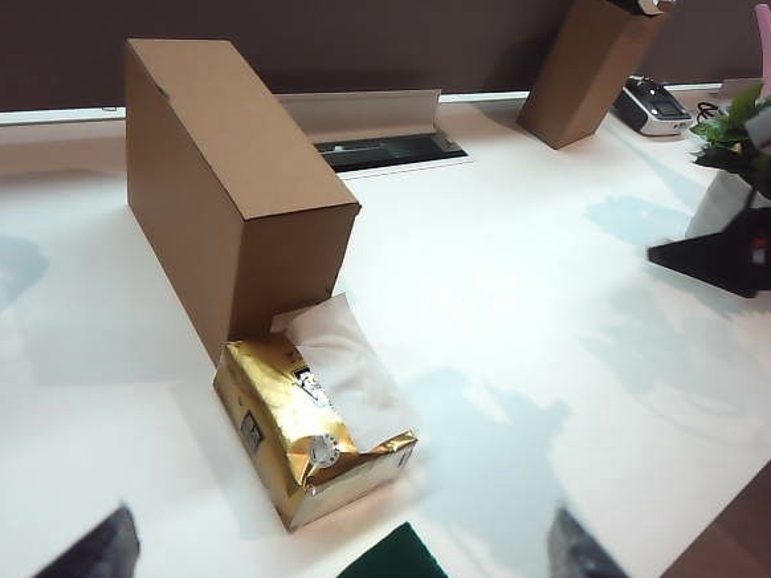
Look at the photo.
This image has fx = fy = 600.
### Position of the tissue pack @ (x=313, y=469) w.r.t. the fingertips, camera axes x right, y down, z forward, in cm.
(-4.9, 8.4, 31.1)

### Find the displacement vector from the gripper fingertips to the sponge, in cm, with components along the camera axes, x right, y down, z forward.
(0.8, 15.2, 30.8)

